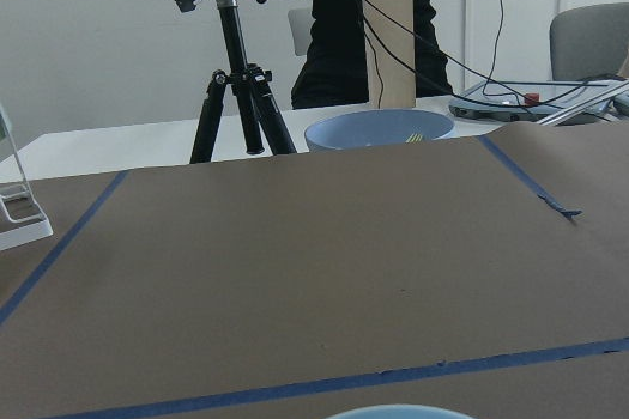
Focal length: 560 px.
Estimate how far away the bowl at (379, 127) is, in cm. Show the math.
Physical size ≈ 19.4 cm
Edge pixels: (304, 135), (450, 119)
Size in pixels = √((450 - 304)² + (135 - 119)²) = 147 px
Depth = focal length × physical size / size in pixels = 560 × 19.4 / 147 = 73.9 cm
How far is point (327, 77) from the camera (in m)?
1.439
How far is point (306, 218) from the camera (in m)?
0.466
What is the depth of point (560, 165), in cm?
53.8
